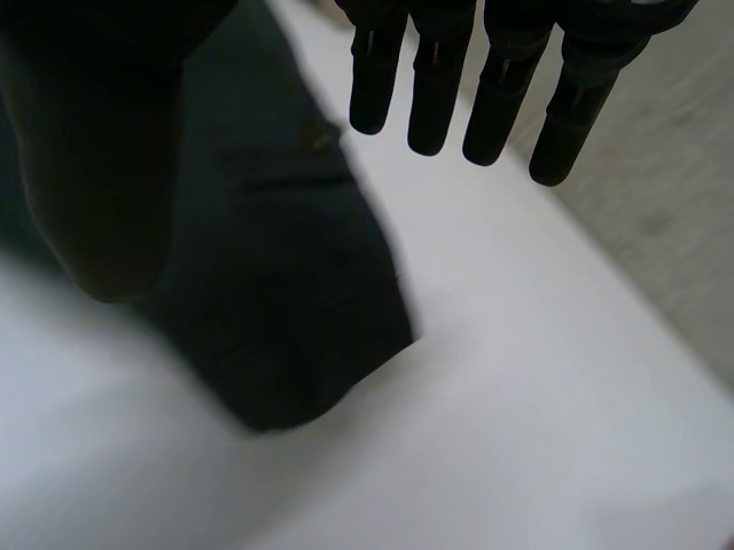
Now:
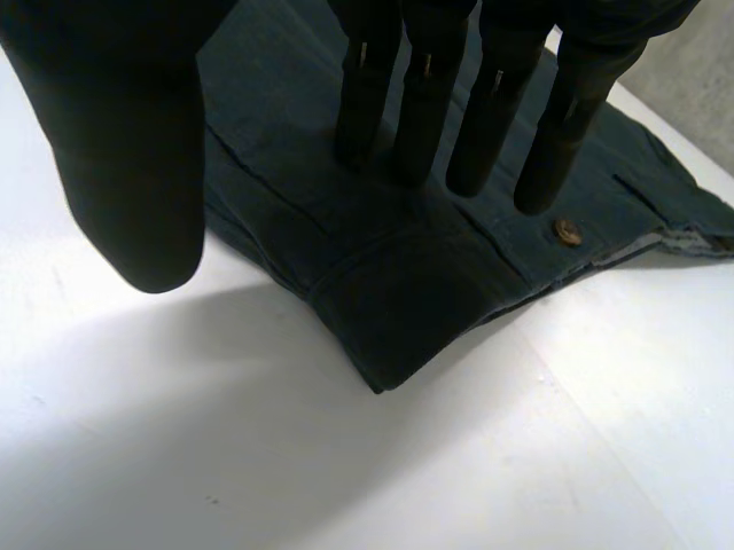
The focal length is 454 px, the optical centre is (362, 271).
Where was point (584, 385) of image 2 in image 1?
out of view
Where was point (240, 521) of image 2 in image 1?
out of view
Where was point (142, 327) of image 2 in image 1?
out of view
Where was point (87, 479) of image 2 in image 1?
out of view
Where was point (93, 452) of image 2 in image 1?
out of view
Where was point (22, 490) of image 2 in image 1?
out of view
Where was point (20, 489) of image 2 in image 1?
out of view
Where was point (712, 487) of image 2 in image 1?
out of view
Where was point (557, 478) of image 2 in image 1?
out of view
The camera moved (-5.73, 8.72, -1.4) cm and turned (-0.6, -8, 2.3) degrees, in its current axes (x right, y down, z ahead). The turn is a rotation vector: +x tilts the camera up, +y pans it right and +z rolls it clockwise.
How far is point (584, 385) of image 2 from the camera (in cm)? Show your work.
Match in image 1: out of view, so can't triangulate
Depth by eye ≈ 19.9 cm
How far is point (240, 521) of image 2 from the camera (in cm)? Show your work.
Match in image 1: out of view, so can't triangulate
Depth by eye ≈ 13.0 cm
